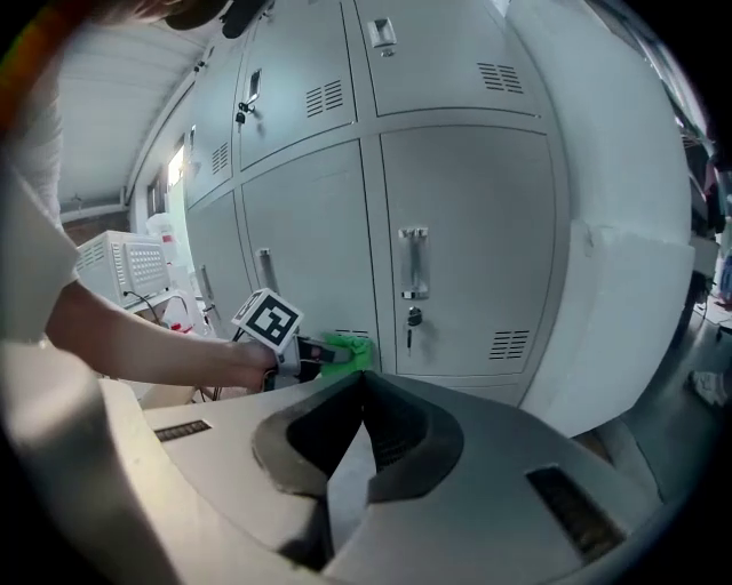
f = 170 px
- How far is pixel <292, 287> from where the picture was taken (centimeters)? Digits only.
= 32.6
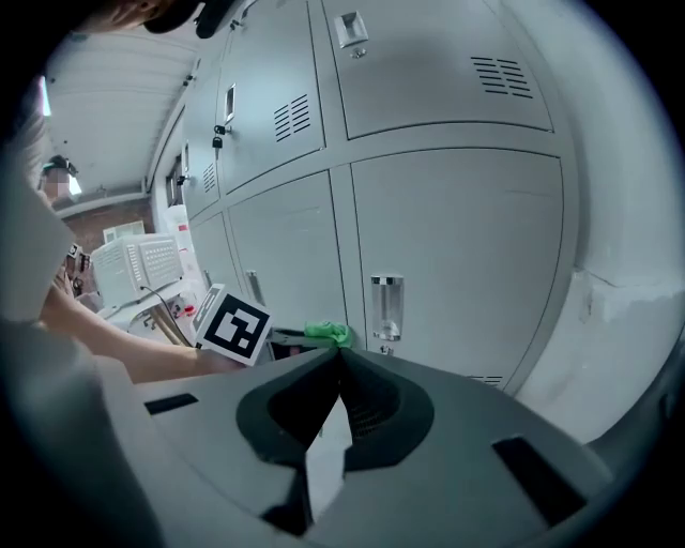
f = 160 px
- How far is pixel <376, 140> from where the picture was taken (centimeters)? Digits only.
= 15.8
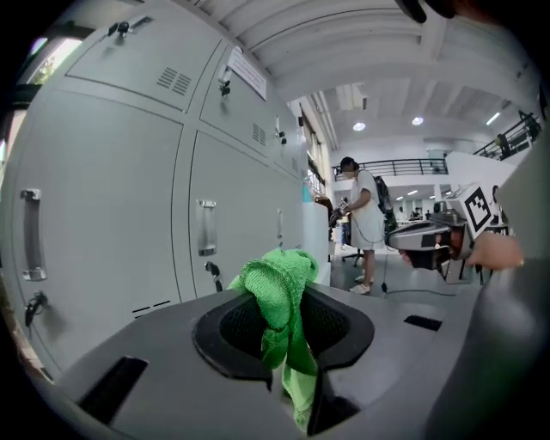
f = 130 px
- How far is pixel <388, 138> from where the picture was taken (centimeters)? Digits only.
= 431.1
